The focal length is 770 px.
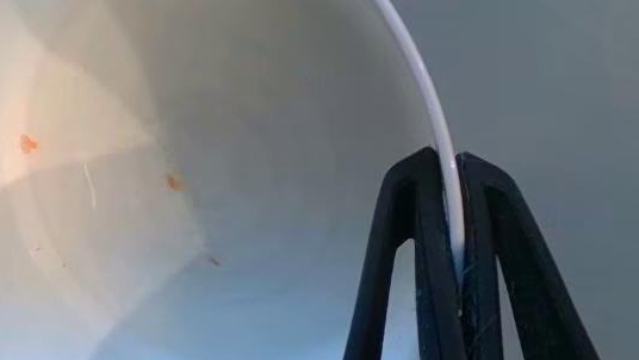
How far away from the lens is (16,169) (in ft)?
0.570

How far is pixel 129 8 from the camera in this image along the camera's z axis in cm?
16.1

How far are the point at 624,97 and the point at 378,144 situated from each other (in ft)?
0.251

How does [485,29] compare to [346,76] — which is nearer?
[346,76]

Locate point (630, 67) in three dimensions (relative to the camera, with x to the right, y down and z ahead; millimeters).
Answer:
(77, -28, 188)

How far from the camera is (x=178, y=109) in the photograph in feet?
0.569

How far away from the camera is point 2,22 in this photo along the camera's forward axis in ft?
0.516

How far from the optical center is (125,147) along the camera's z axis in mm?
178

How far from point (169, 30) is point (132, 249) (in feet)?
0.171

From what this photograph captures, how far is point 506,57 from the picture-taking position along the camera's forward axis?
22.6 cm

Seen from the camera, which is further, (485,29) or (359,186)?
(485,29)

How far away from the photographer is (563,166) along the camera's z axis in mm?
221

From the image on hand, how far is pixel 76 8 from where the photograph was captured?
0.160 meters

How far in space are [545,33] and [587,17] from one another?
0.016 meters

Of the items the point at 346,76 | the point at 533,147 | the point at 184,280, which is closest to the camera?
the point at 346,76

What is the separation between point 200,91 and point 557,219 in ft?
0.389

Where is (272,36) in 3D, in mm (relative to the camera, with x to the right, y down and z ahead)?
(-9, -28, 158)
